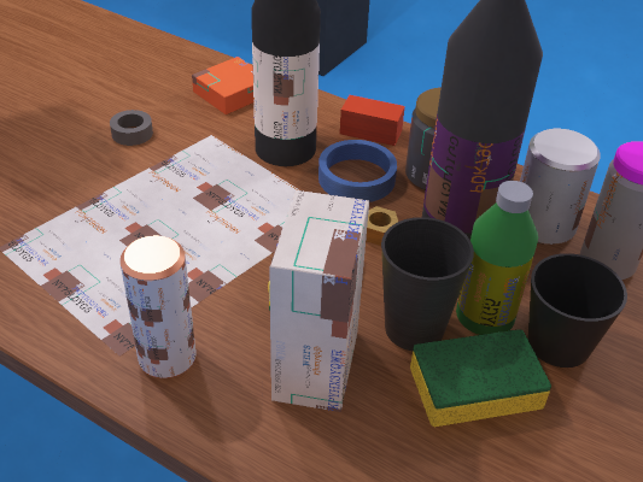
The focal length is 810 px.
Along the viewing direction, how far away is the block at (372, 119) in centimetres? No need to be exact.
Relative to the camera, the block at (372, 119) sits at a depth of 101 cm.
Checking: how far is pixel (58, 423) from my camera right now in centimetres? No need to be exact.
Pixel (58, 423) is at a depth of 150 cm.
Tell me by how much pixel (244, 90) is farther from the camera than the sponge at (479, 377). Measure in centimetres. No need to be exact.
Behind the sponge at (479, 377), at a greater camera distance, sits pixel (244, 90), by 35 cm.
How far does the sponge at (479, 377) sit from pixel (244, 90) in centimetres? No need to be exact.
distance from pixel (244, 90) to the sponge at (479, 377) is roughly 53 cm
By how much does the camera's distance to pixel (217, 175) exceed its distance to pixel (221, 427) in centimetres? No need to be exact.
From the camera, pixel (217, 175) is more distant than pixel (221, 427) by 26 cm.
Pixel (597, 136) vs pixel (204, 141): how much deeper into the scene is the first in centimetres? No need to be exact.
With pixel (204, 141) set to zero depth, pixel (597, 136) sits at 121 cm.
